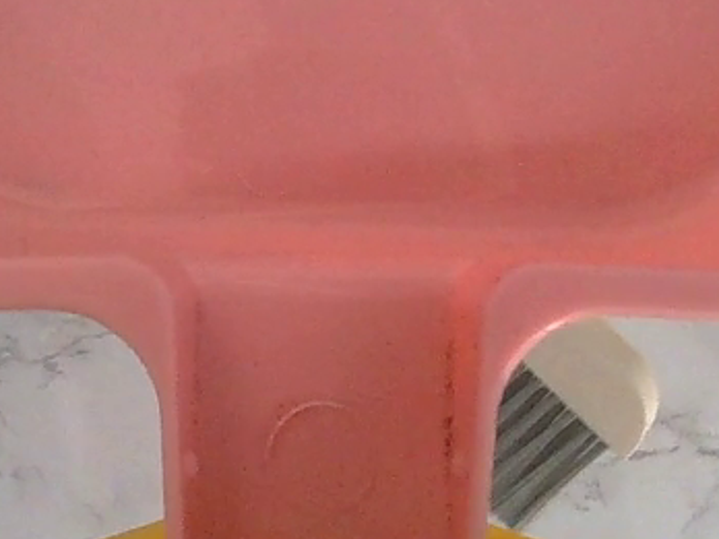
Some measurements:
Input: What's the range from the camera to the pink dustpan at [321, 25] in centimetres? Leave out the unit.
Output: 9.1
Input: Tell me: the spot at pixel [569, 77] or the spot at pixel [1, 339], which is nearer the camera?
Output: spot at pixel [569, 77]
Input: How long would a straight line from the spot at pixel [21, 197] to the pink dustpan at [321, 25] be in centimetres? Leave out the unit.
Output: 3.9
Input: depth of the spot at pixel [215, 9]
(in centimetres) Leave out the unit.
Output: 9.0
